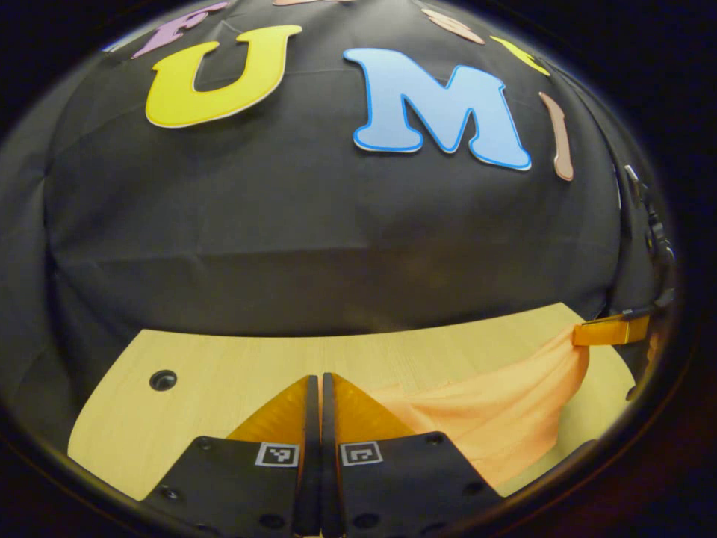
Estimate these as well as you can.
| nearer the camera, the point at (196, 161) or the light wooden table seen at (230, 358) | the point at (196, 161) |
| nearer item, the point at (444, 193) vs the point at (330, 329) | the point at (444, 193) |
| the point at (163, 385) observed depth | 26.1 cm |
